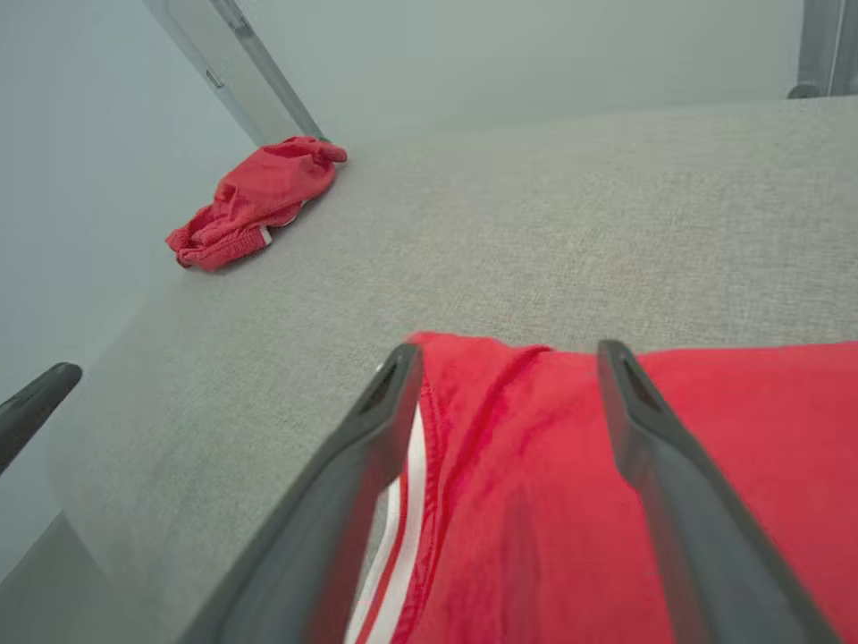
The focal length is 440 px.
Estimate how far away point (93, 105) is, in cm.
73.2
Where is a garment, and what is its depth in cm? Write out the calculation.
Pixel: (283, 175)
Edge pixels: (187, 266), (319, 140)
Apparent span = √((319 - 187)² + (266 - 140)²) = 182 px
Real span ≈ 19.0 cm
Distance from the camera = focal length × real span / apparent span = 440 × 19.0 / 182 = 45.9 cm
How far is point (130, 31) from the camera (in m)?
0.75
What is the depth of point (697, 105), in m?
0.60
